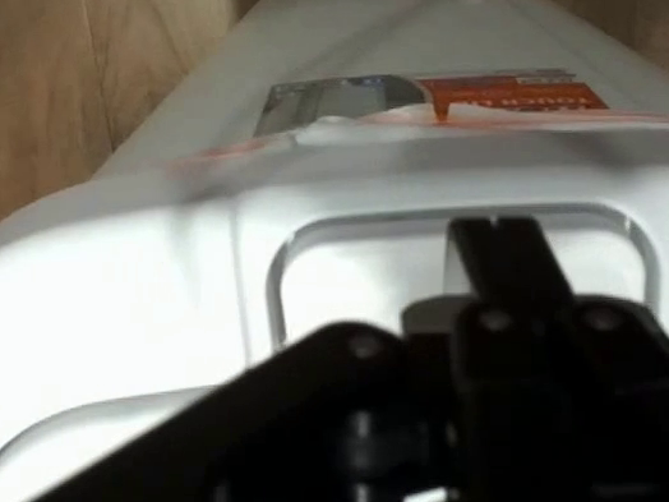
Less than 300 millimetres from the camera: is that where the spot at pixel (220, 420) is?
Options: Yes | No
Answer: Yes
Looking at this photo, what's the depth of the rounded rectangular panel seen at (345, 275)?
Options: 122 millimetres | 68 millimetres | 216 millimetres
Answer: 216 millimetres
Estimate the camera's range to the lid seen at (59, 294).
Options: 140 millimetres | 57 millimetres | 89 millimetres | 220 millimetres
Answer: 220 millimetres
Which of these is closer to the viewer: the spot at pixel (476, 40) or the spot at pixel (206, 14)?
Options: the spot at pixel (206, 14) | the spot at pixel (476, 40)
Answer: the spot at pixel (476, 40)
which one closer to camera, the spot at pixel (162, 261) or the spot at pixel (184, 44)?
Options: the spot at pixel (184, 44) | the spot at pixel (162, 261)
Answer: the spot at pixel (162, 261)
